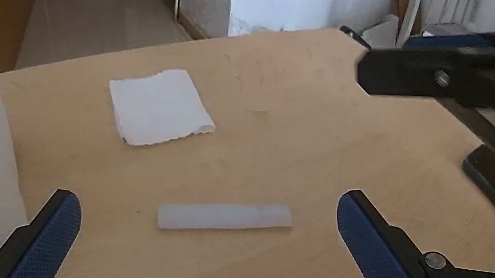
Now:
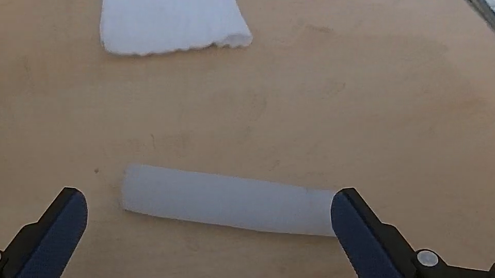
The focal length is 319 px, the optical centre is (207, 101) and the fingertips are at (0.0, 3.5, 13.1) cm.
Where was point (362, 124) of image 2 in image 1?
[292, 166]
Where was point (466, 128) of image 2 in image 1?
[373, 156]
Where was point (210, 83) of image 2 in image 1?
[194, 157]
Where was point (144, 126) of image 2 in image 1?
[161, 185]
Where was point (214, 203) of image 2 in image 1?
[208, 217]
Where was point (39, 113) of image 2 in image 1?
[93, 185]
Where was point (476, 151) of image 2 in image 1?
[383, 169]
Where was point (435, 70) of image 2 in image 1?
[346, 123]
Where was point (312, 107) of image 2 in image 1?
[259, 161]
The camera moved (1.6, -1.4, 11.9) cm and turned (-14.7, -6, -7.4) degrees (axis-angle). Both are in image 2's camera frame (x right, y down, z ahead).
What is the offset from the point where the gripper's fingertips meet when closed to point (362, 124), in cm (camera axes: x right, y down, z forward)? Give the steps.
Match in image 1: (292, 166)
Lens distortion: too large to triangulate
Depth ≈ 16.8 cm
Right of the camera ≈ 8.9 cm
Down from the camera ≈ 1.3 cm
From the fingertips = (right, down, depth) − fingertips = (8.9, 1.3, 16.8) − (0.0, 3.5, 13.1) = (8.9, -2.2, 3.7) cm
Would closing now pinch that exact spot? no
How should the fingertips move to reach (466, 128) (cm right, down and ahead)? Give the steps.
Match in image 1: (373, 156)
Lens distortion: too large to triangulate
Depth ≈ 17.5 cm
Right of the camera ≈ 18.9 cm
Down from the camera ≈ 1.9 cm
From the fingertips = (right, down, depth) − fingertips = (18.9, 1.9, 17.5) − (0.0, 3.5, 13.1) = (18.9, -1.6, 4.4) cm
Would closing now pinch that exact spot? no
